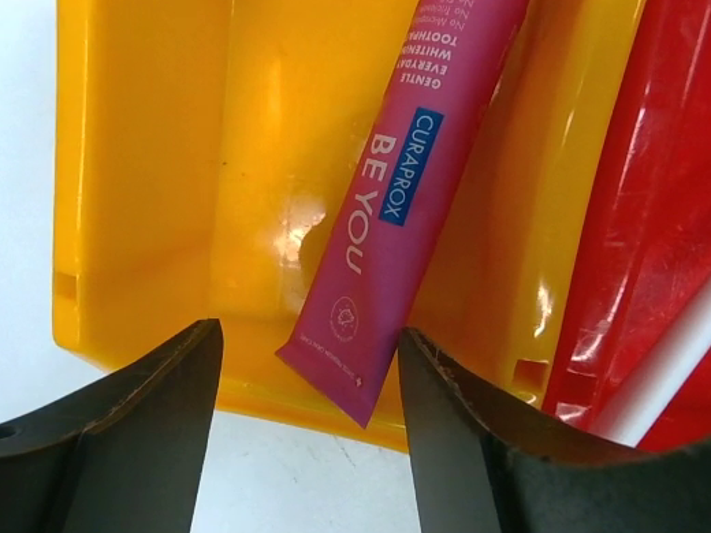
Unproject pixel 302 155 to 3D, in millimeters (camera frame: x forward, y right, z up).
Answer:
(190, -19, 39)

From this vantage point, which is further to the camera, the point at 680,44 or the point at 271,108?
the point at 271,108

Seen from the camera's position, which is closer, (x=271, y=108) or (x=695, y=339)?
(x=695, y=339)

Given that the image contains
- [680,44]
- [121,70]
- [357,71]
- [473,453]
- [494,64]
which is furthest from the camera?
[357,71]

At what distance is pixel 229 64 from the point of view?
184 millimetres

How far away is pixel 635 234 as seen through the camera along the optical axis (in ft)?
0.361

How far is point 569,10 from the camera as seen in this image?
11.4 centimetres

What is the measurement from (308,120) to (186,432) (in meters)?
0.115

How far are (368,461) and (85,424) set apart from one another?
0.159 metres

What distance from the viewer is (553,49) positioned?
12.3 centimetres

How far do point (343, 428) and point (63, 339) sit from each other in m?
0.084

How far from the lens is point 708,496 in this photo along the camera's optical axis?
0.112 feet

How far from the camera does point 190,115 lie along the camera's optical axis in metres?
0.166

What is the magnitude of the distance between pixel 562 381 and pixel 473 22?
9.4 centimetres

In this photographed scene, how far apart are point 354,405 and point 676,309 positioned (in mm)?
112

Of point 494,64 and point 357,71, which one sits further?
point 357,71

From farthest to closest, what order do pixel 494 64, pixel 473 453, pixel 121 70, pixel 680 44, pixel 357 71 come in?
pixel 357 71
pixel 494 64
pixel 121 70
pixel 680 44
pixel 473 453

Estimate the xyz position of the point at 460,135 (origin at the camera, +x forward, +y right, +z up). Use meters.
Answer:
(0.150, 0.029, 0.036)

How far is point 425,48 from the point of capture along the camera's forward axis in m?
0.148

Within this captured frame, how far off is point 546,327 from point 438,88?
0.071m

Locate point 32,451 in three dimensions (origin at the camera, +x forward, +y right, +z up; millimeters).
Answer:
(59, -37, -21)

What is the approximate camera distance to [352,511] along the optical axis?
0.225 meters

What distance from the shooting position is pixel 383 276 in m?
0.155
